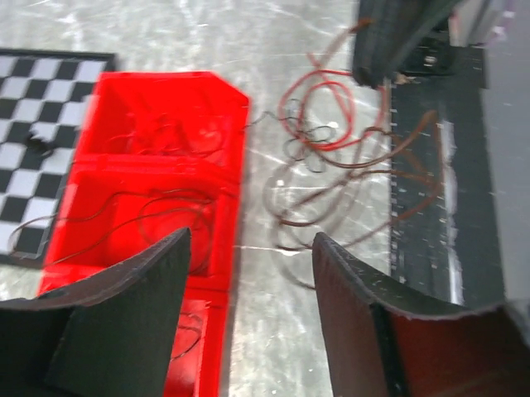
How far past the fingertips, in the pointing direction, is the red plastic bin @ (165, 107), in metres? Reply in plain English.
Projected onto the approach axis, the distance from the fingertips to the red plastic bin @ (165, 107) comes to 0.286 m.

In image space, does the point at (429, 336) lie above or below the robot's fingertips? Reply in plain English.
The point at (429, 336) appears below the robot's fingertips in the image.

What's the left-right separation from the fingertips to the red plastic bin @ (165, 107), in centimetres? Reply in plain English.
To line the gripper up with the red plastic bin @ (165, 107), it needs to move 12.9 cm to the left.

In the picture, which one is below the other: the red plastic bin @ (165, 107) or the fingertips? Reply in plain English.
The fingertips appear below the red plastic bin @ (165, 107) in the picture.

